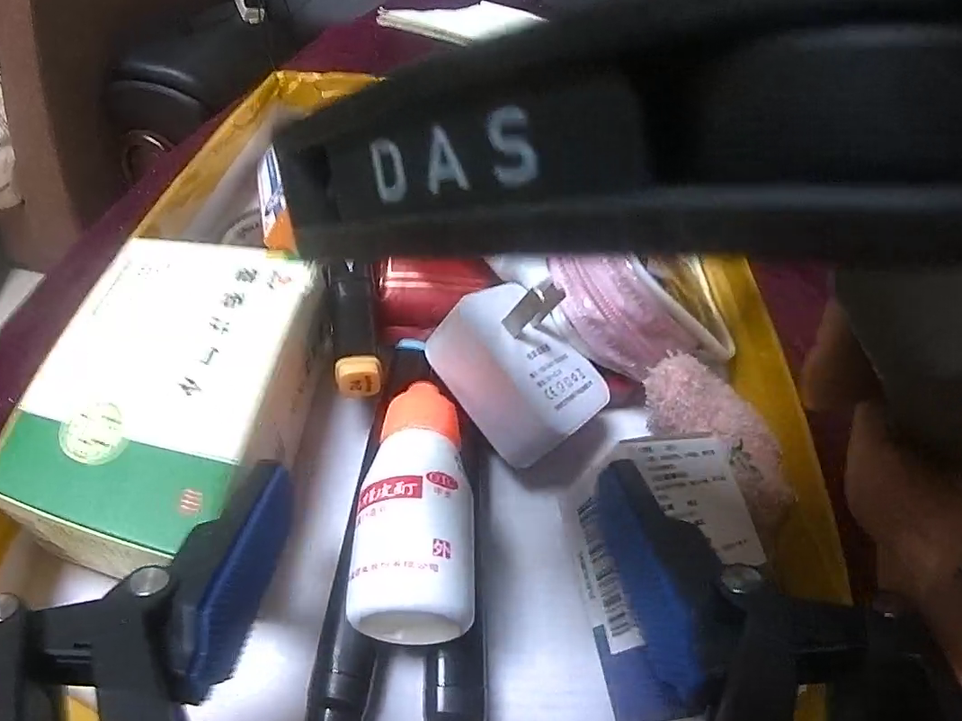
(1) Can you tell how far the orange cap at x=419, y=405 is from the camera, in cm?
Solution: 14.2 centimeters
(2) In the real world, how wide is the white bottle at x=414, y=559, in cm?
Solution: 2.5 centimeters
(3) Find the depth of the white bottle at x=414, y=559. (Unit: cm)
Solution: 10.1 centimeters
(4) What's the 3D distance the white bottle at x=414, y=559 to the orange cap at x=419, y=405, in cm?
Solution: 4.7 centimeters
